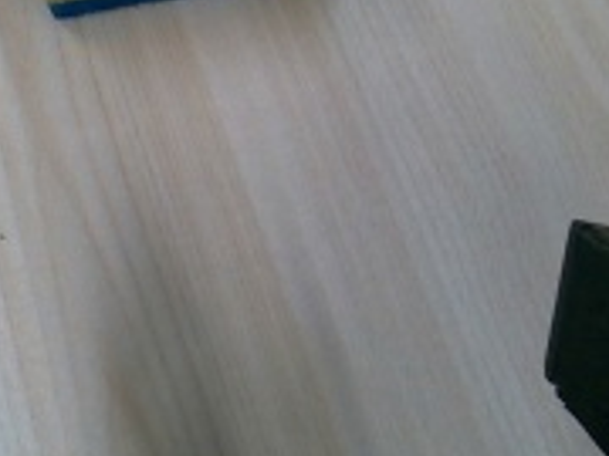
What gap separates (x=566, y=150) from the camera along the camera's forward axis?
0.169 m

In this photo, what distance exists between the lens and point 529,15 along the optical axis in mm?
174

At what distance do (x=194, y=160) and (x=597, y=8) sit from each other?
9.9cm

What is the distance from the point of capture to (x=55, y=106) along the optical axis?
0.154m

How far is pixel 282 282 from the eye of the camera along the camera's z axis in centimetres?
15.5

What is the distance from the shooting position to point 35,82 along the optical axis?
0.155 m

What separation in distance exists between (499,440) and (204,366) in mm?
61

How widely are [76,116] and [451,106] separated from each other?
0.271 ft

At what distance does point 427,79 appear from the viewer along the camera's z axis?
0.168m

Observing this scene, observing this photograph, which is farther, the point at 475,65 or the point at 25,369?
the point at 475,65

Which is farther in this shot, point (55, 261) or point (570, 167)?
point (570, 167)

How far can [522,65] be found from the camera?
0.172 meters

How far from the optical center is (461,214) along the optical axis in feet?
0.536

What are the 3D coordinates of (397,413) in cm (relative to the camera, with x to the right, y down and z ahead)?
(1.8, 3.7, 15.4)

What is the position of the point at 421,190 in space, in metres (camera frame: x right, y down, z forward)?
(0.024, -0.008, 0.163)

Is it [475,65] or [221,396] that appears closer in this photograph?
[221,396]

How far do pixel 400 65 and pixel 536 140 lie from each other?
0.110 ft

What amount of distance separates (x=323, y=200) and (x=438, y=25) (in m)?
0.049

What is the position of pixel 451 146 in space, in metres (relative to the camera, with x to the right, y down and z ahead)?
(0.031, -0.018, 0.166)

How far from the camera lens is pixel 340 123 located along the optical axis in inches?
6.43

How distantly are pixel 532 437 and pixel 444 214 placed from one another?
0.048m
